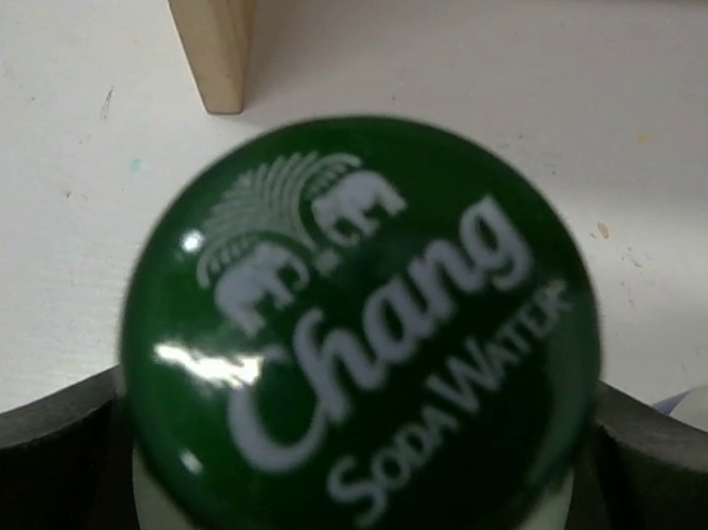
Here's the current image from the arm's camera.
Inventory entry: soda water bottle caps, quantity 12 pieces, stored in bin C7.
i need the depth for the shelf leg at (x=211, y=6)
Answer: 19.3 cm
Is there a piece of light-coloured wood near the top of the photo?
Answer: Yes, there is.
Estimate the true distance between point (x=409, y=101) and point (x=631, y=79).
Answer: 10.1 cm
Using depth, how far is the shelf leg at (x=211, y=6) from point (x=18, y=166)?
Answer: 9.9 cm
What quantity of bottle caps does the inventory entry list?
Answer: 12 pieces
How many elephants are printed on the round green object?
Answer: There are two elephants printed on it.
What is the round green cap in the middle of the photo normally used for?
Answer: Sealing a bottle
